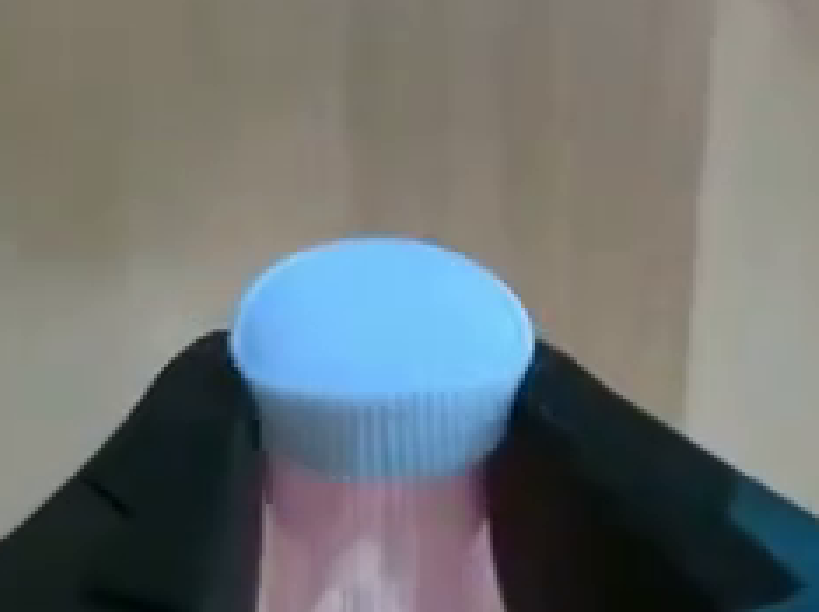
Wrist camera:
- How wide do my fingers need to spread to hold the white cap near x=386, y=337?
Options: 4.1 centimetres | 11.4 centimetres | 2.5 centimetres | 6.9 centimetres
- 2.5 centimetres
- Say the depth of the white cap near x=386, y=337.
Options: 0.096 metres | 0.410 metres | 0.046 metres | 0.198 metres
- 0.096 metres
